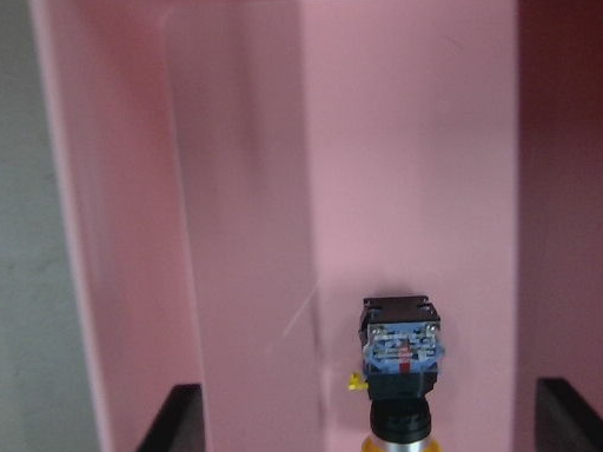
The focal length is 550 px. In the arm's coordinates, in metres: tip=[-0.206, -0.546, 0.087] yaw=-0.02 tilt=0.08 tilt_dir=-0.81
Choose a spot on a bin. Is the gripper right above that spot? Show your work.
Bin: pixel (313, 115)
Where the gripper would land: (356, 357)
Error right in the picture ≈ -0.011 m
Error up in the picture ≈ 0.080 m
Picture right, in the arm's axes = (cos(yaw), sin(yaw)) = (cos(-0.02), sin(-0.02)) = (1.000, -0.020)
Picture up, in the arm's axes = (-sin(yaw), cos(yaw)) = (0.020, 1.000)
Move = error right · picture right + error up · picture up = -0.011 · (1.000, -0.020) + 0.080 · (0.020, 1.000) = (-0.009, 0.080) m
Target = tip + move = (-0.206, -0.546) + (-0.009, 0.080) = (-0.215, -0.466) m
Length of the move = √((-0.009)² + 0.080²) = 0.081 m
Lined up (within 0.02 m)? 0.081 ≥ 0.02, so no
